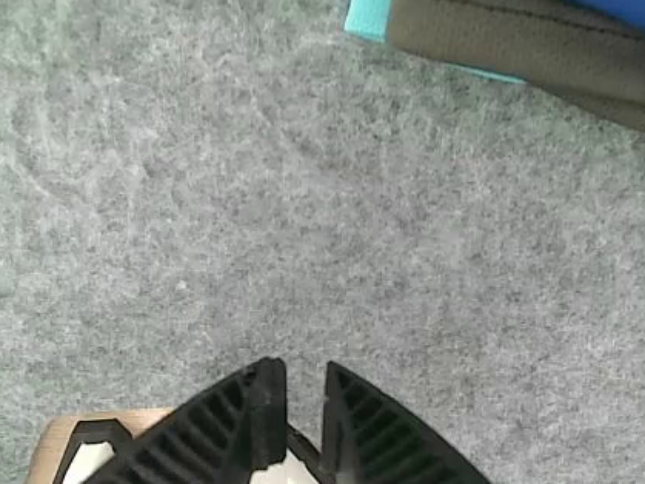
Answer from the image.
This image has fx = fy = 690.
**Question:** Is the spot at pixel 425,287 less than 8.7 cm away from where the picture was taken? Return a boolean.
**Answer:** false

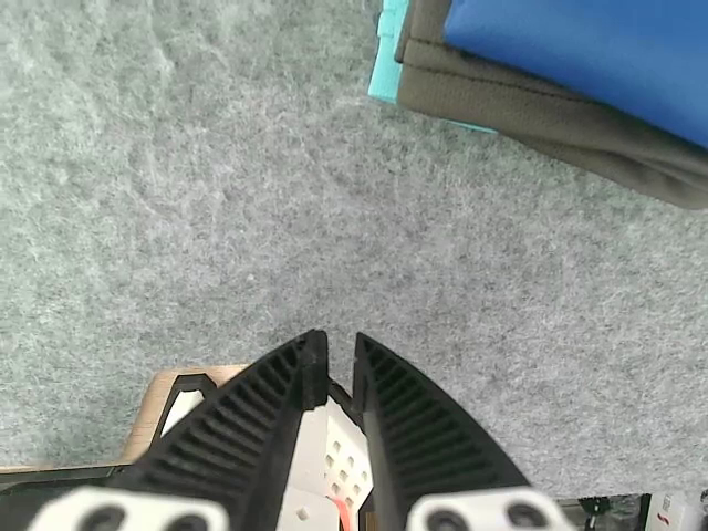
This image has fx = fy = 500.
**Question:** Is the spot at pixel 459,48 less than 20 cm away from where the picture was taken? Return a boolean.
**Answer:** true

